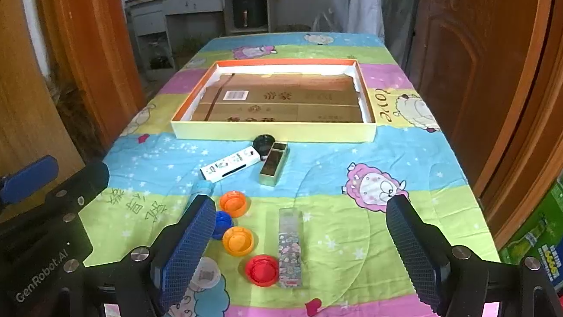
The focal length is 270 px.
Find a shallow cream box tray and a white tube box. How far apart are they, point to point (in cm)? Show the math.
Shallow cream box tray: pixel (272, 131), depth ~ 36.0 cm
White tube box: pixel (230, 168), depth ~ 31.9 cm
Difference in the image plane ~ 6.5 cm
Depth difference = 36.0 - 31.9 = 4.1 cm
Total distance = sqrt(difference in the image plane**2 + depth difference**2) = sqrt(6.5**2 + 4.1**2) = 7.7 cm
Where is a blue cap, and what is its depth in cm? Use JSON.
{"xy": [223, 219], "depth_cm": 25.3}
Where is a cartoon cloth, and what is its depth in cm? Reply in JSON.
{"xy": [394, 158], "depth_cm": 33.8}
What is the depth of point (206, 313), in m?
0.182
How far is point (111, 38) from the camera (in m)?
0.352
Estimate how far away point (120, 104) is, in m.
0.401
